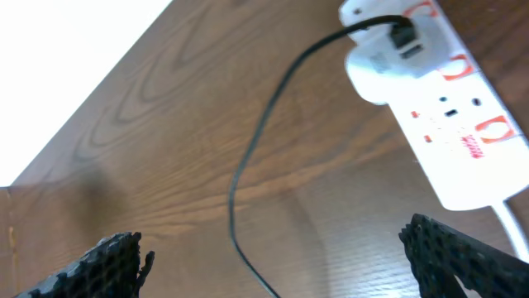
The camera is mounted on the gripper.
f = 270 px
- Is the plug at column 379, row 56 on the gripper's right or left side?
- right
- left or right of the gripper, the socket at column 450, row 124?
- right
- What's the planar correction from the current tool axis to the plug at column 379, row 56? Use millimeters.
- right by 87 mm / up by 50 mm
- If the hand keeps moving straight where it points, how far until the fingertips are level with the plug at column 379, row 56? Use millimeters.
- around 139 mm
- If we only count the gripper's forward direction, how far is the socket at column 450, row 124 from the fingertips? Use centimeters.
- around 12 cm
